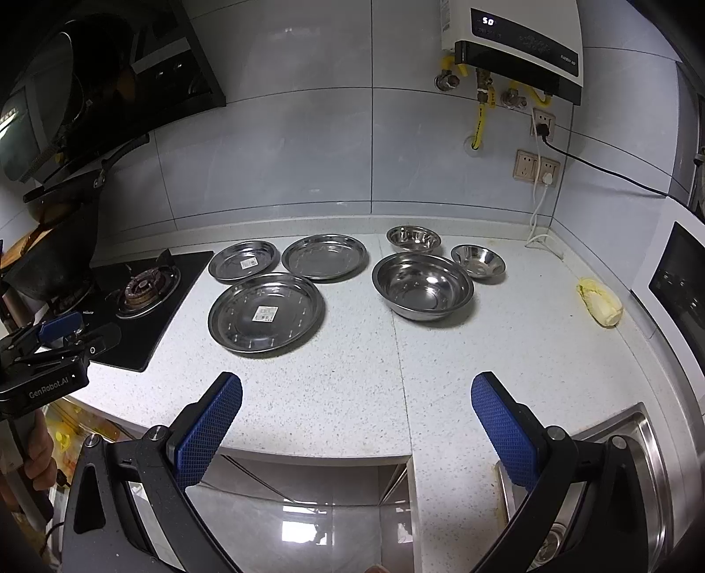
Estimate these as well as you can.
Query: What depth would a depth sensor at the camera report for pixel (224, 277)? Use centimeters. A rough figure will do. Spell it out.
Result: fifty-seven centimetres
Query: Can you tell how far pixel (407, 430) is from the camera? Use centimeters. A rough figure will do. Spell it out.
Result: thirty centimetres
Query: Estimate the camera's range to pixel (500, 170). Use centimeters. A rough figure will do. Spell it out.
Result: sixty centimetres
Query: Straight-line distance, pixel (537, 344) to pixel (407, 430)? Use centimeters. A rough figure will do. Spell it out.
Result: twenty-nine centimetres
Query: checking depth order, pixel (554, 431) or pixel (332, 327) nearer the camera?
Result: pixel (554, 431)
